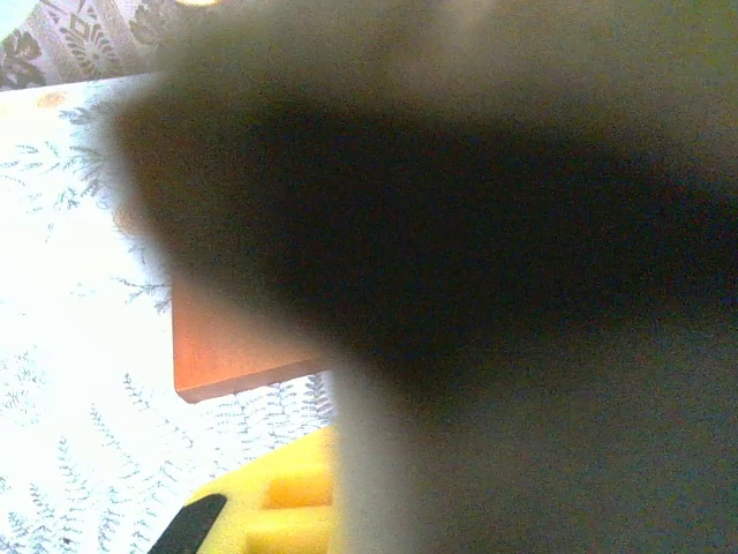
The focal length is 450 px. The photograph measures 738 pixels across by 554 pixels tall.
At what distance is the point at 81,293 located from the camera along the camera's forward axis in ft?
0.83

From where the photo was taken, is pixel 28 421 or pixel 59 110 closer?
pixel 28 421

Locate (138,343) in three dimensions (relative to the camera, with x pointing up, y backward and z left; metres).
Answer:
(-0.034, -0.234, 0.123)

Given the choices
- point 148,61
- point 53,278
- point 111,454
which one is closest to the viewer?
point 111,454

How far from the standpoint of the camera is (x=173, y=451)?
204 millimetres

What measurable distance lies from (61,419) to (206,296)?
8.8cm

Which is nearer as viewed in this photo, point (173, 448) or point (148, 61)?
point (173, 448)

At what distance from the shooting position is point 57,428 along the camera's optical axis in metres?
0.21

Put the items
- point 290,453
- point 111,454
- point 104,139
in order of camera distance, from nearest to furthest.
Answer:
point 290,453, point 111,454, point 104,139

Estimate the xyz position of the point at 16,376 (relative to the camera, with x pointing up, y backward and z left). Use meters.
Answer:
(-0.050, -0.225, 0.180)

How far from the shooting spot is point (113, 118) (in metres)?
0.34

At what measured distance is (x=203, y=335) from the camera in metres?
0.22

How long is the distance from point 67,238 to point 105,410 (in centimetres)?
12.1

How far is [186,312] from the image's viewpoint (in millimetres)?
224

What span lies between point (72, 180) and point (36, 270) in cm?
7.3

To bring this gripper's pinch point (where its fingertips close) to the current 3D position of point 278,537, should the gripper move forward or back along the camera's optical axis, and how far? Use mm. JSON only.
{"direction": "back", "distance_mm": 34}

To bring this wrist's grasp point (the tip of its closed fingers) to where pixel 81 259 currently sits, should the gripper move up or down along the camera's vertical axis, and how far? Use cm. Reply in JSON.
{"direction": "up", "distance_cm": 4.5}

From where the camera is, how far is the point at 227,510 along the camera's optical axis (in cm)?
6.0

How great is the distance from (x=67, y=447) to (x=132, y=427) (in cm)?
2.9

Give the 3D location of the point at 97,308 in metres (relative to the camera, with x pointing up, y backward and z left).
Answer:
(-0.017, -0.246, 0.152)

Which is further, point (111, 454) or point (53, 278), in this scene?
point (53, 278)

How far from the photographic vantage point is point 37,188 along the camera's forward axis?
29.7 cm

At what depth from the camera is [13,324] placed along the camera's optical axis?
0.791 feet

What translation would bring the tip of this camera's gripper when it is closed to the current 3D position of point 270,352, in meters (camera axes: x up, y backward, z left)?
(-0.001, -0.119, 0.050)

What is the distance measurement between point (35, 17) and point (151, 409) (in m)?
0.32

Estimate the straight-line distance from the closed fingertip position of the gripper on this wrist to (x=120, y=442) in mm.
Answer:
170

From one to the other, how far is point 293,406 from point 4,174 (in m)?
0.27
